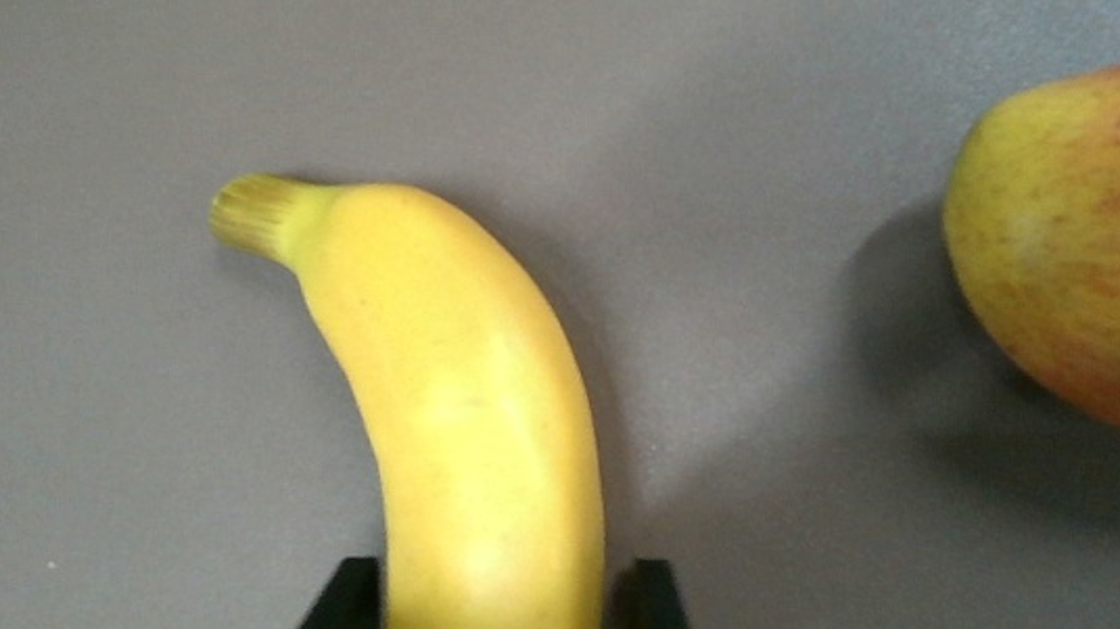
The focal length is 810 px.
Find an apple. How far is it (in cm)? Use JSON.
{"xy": [1079, 207], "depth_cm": 10.6}
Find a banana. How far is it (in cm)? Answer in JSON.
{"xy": [448, 343], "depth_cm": 13.6}
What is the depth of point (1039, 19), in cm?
15.0
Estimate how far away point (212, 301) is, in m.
0.186
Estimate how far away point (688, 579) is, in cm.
15.7
